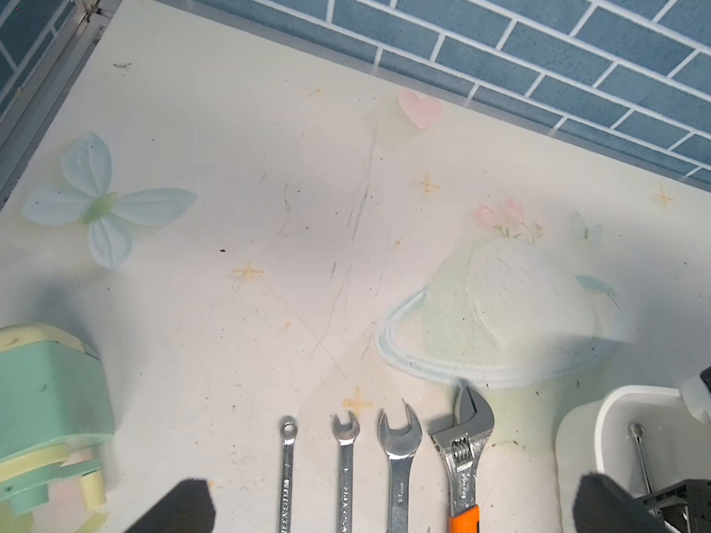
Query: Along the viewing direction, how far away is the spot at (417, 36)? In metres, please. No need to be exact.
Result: 0.44
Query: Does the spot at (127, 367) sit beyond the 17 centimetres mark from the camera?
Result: yep
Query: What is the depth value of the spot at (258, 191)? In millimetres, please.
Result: 368
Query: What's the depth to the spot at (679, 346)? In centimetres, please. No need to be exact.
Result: 40
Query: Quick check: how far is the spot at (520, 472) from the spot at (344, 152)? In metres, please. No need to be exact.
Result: 0.32
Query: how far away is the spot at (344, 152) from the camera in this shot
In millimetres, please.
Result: 401
